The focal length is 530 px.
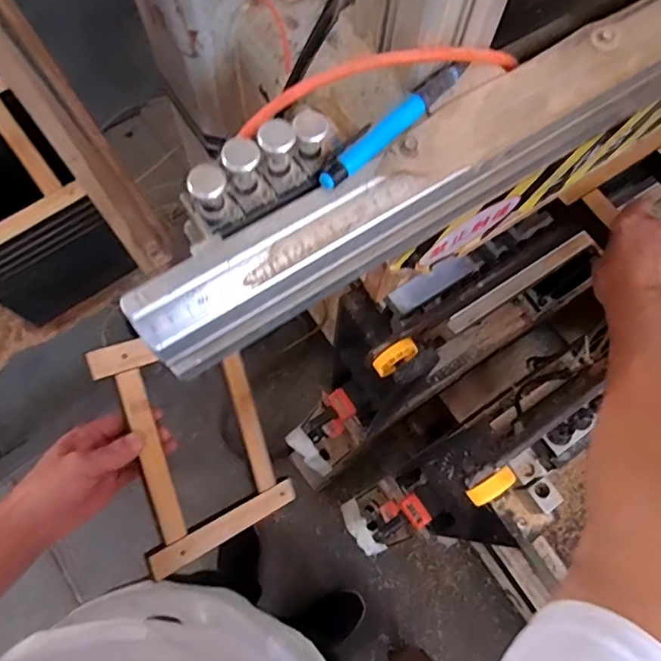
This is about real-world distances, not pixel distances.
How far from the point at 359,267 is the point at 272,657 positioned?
0.354 m

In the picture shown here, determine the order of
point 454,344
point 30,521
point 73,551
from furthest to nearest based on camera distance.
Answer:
point 73,551
point 454,344
point 30,521

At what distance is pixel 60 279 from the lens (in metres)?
0.809

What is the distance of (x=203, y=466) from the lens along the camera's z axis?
1521 millimetres

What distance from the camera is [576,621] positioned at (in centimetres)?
24.6

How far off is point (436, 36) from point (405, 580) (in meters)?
1.400

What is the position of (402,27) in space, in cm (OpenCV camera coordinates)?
(4.0, -16.6, 29.0)

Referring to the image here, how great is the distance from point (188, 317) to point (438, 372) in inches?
31.93

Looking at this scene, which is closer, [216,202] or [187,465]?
[216,202]

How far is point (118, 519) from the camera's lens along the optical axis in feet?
4.640

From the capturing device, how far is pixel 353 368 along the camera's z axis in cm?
86.6

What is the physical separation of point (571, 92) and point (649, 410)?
0.209m

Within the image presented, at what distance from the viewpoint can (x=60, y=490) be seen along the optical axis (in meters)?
0.469

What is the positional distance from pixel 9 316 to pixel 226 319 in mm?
744

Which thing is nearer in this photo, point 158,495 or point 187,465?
point 158,495

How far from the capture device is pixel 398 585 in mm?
1411

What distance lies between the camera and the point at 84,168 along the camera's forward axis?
0.669 metres

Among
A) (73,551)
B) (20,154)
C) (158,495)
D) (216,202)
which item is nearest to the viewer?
(216,202)

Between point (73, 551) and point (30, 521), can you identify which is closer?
point (30, 521)

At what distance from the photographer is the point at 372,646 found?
1.354 meters

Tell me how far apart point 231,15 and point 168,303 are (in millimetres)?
752

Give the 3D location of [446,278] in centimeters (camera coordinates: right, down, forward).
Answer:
(12.3, -5.4, 55.7)

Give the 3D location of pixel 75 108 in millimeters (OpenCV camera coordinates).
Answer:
(-288, -251, 602)
